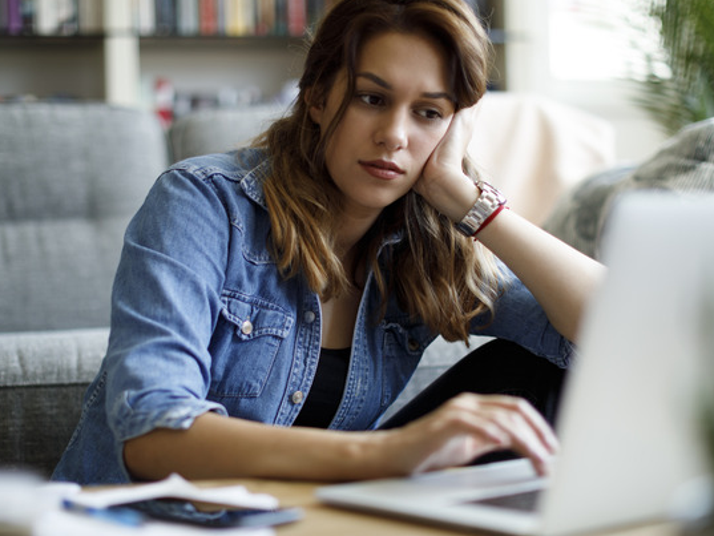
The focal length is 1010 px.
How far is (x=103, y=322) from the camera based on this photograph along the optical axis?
2.17 meters

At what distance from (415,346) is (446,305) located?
0.31 feet

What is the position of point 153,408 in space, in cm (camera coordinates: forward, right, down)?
(91, -18, 13)

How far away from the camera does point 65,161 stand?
224cm

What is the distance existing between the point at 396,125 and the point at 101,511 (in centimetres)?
72

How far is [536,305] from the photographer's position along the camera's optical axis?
1350 millimetres

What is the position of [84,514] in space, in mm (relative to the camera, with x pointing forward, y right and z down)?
(659, -178, 161)

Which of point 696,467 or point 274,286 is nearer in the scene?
point 696,467

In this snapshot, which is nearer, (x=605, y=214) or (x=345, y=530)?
(x=345, y=530)

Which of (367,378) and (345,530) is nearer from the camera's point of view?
(345,530)

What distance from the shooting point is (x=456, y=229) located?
1397mm

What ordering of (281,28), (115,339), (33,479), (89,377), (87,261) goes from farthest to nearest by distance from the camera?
(281,28), (87,261), (89,377), (115,339), (33,479)

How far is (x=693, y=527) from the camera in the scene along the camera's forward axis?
1.45ft

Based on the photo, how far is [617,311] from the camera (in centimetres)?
54

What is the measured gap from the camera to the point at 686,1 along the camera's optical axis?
2.82m

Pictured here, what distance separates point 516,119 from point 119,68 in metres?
1.43

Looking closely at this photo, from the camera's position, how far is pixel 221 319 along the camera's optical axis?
3.89 ft

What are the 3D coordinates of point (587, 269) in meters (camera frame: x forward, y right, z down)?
(1.29, 0.29, 0.00)

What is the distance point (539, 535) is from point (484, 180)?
2.88 feet

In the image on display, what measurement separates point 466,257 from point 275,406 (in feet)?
1.14

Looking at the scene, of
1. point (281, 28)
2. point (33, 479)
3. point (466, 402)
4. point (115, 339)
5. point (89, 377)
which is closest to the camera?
point (33, 479)

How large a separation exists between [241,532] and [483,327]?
31.6 inches

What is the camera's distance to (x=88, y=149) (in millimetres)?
2262
